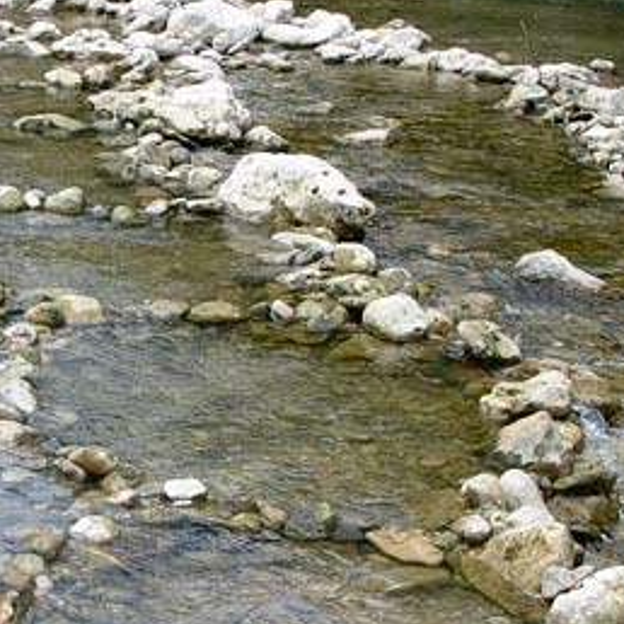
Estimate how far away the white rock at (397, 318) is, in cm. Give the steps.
Endpoints: (361, 318), (433, 318)
True size ≈ 37.8 cm
Size in the image = 433 - 361 = 72 px
Focal length ≈ 1650 px
Distance = focal length × true size / size in the image = 1650 × 37.8 / 72 = 866.2 cm
